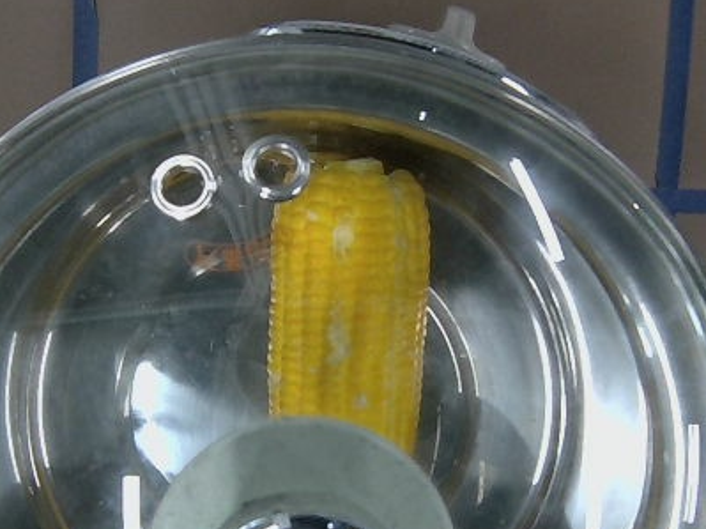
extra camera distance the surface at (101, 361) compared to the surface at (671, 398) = 6.4 cm.
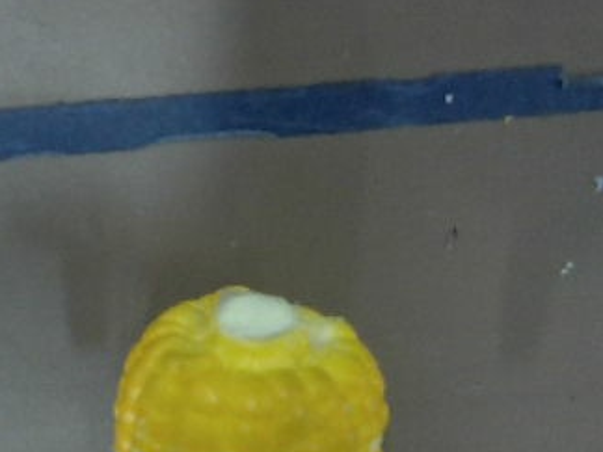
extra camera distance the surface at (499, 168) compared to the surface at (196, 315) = 2.5 cm.
